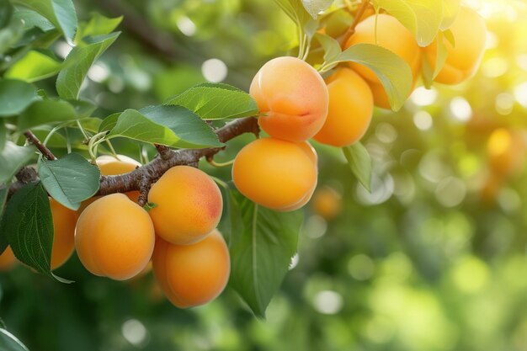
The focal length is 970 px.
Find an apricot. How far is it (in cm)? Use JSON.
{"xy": [114, 237], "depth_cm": 56.0}
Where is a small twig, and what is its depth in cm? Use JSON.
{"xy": [39, 146], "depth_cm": 55.5}
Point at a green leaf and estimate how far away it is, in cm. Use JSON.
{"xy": [261, 252], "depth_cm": 70.1}
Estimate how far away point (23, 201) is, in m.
0.563
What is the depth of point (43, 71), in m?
0.561
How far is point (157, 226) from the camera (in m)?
0.582
